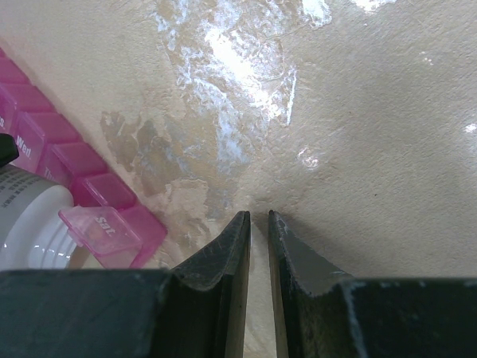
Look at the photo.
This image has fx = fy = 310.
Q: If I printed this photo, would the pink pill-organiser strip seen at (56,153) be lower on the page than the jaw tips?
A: No.
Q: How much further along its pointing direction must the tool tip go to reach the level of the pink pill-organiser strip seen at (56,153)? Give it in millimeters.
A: 44 millimeters in the pointing direction.
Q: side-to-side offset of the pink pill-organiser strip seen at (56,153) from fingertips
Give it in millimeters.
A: Approximately 116 millimeters left.
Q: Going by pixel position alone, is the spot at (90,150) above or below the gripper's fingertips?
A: In the image, the spot at (90,150) is above the gripper's fingertips.
